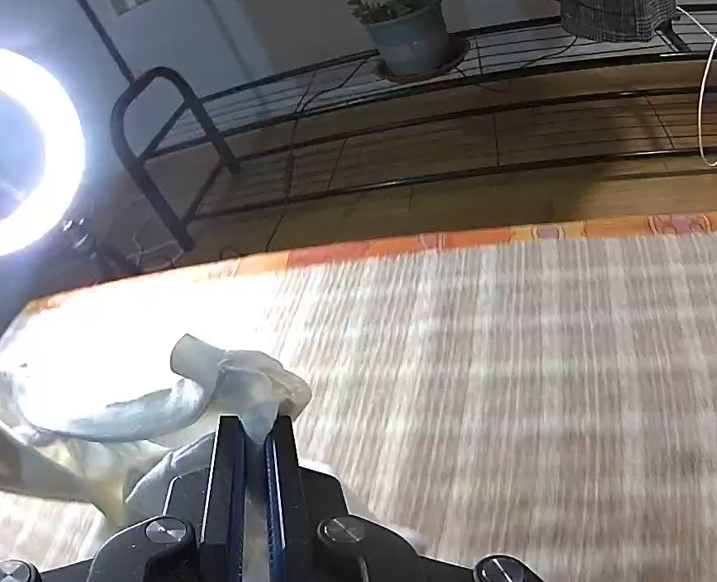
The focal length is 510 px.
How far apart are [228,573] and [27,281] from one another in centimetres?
161.2

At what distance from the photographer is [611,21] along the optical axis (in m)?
0.503

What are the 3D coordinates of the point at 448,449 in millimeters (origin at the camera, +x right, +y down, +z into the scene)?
(50, 82, 256)

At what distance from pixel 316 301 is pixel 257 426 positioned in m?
0.249

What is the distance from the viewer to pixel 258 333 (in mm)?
366

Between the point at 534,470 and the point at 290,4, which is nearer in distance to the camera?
the point at 534,470

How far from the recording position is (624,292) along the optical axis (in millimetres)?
287

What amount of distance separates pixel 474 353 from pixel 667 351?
0.388 ft

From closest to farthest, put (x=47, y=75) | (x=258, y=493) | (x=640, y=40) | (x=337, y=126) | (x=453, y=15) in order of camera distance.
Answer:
(x=258, y=493), (x=47, y=75), (x=640, y=40), (x=453, y=15), (x=337, y=126)

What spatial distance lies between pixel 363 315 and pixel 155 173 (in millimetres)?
1330

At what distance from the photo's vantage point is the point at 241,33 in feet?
3.910

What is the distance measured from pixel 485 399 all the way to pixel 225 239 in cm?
88.7

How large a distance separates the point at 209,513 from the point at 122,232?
138.2 cm

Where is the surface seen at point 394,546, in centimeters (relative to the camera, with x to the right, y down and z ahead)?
(0.7, 4.1, 7.5)

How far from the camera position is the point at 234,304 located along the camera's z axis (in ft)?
1.311

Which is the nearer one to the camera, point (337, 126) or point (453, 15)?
point (453, 15)

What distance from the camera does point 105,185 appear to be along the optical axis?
1612 mm

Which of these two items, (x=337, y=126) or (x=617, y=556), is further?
(x=337, y=126)

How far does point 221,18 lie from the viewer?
116.4 cm

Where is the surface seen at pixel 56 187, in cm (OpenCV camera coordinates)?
(-32.2, -11.6, 47.2)

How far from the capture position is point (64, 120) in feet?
1.422

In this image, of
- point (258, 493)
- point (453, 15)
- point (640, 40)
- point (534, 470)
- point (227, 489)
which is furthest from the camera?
point (453, 15)

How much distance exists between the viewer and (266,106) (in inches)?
45.34
